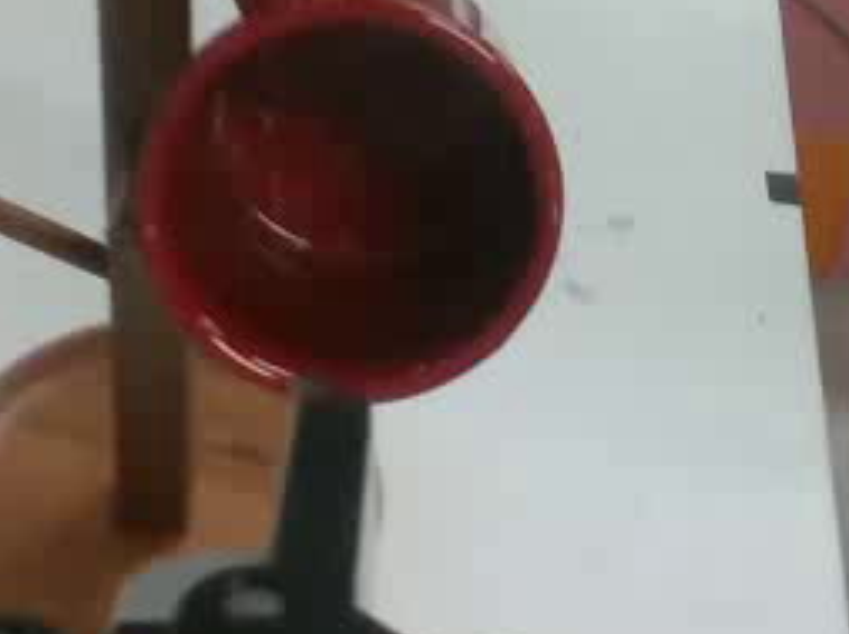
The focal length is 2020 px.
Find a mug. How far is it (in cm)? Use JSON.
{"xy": [350, 172], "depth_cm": 55.2}
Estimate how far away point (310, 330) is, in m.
0.51
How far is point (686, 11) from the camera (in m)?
0.89
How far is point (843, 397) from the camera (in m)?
1.41
